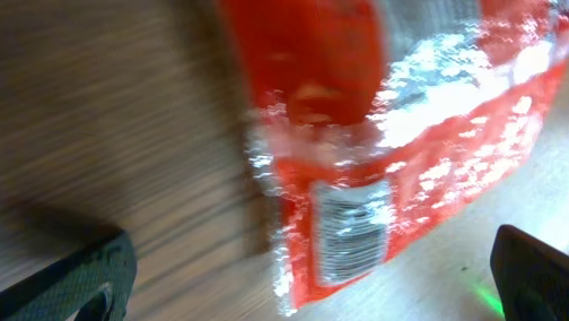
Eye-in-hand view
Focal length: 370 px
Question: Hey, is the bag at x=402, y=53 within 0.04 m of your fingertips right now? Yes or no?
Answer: No.

